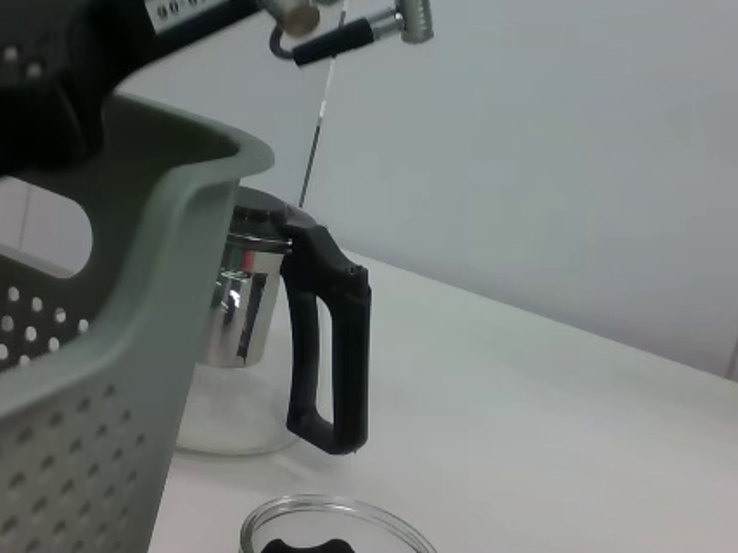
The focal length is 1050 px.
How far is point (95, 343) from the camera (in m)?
0.226
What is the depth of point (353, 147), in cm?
91.6
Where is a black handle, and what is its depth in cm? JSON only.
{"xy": [317, 268], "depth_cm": 49.2}
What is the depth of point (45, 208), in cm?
61.3
